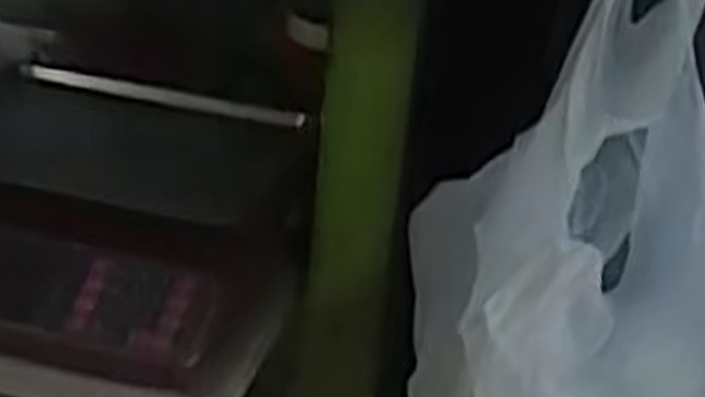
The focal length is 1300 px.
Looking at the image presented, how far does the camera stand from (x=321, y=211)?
112.5 cm

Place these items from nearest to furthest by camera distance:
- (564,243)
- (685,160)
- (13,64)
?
(564,243) < (685,160) < (13,64)

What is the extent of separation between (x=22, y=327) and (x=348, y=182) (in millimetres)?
288

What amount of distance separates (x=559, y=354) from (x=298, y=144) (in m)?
0.520

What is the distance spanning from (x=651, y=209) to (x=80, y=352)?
44.6cm

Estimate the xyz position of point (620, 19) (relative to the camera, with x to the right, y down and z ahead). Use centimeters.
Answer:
(16.2, -10.8, 78.4)

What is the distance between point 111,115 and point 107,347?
387mm

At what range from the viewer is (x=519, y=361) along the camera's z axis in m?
0.692

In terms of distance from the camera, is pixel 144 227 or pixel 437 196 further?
pixel 144 227

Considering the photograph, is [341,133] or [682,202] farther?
[341,133]

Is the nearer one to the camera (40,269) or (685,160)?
(685,160)

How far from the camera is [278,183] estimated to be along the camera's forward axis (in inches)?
44.85

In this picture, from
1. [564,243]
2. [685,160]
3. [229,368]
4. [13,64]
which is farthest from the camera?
[13,64]

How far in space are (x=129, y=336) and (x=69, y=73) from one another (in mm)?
377

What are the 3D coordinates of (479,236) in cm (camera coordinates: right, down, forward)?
(7.4, 2.2, 75.9)

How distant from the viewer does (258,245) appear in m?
1.042

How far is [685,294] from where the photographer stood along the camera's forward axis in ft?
2.687

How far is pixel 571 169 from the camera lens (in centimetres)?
79.9

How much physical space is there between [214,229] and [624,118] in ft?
1.249

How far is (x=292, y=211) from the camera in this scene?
106.1 centimetres

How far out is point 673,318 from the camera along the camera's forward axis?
32.22 inches

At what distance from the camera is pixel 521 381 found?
69.0 centimetres

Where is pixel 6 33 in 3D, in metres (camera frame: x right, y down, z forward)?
(-0.353, -0.168, 1.361)
